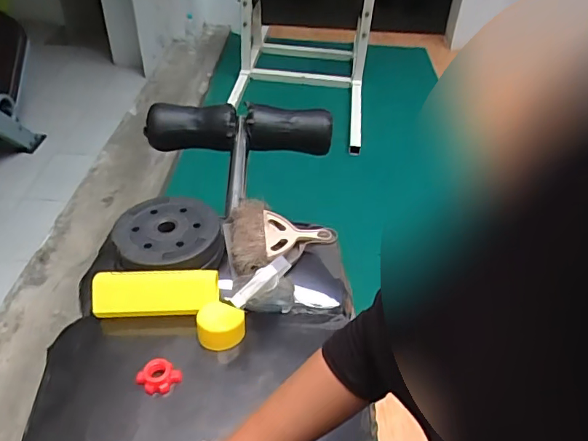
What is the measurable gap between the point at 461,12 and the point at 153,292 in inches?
84.16

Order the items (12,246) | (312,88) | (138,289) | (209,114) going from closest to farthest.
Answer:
(138,289) < (209,114) < (12,246) < (312,88)

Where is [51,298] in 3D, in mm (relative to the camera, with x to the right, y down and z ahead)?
(-745, 240, 1476)

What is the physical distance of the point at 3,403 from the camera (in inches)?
47.54

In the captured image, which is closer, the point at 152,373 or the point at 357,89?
the point at 152,373

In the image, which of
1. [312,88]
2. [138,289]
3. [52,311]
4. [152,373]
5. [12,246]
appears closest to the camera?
[152,373]

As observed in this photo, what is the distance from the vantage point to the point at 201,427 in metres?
0.599

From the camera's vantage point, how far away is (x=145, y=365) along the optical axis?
613 mm

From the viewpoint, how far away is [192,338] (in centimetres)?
70.8

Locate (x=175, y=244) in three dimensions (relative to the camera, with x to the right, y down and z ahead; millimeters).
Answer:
(-189, 37, 766)

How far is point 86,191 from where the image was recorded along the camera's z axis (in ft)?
6.035

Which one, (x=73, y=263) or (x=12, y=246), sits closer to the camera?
(x=73, y=263)

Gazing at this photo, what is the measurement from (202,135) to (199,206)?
1.562 ft

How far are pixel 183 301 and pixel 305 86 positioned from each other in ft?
6.071

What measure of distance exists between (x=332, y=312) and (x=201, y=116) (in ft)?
2.237

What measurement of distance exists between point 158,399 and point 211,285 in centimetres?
17.3

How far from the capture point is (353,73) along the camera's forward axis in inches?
91.65

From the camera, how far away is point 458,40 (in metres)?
2.408

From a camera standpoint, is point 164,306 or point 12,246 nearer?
point 164,306

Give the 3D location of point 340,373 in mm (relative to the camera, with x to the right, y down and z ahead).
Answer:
(39, 130, 414)

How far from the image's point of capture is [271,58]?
256.6 cm

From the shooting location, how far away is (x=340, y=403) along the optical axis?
1.358 ft

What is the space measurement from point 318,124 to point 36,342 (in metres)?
0.989
